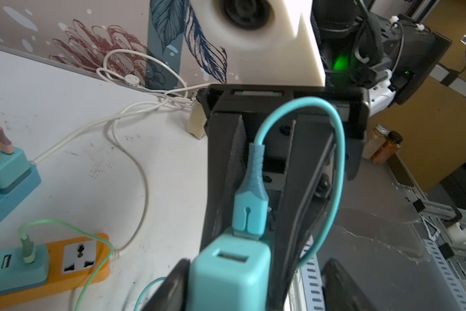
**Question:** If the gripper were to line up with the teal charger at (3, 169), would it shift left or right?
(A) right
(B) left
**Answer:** (B) left

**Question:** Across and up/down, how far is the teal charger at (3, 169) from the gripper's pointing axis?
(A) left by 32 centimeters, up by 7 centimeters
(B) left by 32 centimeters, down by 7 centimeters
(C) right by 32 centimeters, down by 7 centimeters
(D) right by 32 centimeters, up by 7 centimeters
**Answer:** (B) left by 32 centimeters, down by 7 centimeters

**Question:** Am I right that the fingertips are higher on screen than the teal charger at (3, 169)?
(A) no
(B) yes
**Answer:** (A) no

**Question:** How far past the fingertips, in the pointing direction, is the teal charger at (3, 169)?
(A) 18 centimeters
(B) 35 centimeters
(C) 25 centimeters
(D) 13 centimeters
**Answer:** (A) 18 centimeters

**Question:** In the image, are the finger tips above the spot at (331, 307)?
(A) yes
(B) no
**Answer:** (A) yes

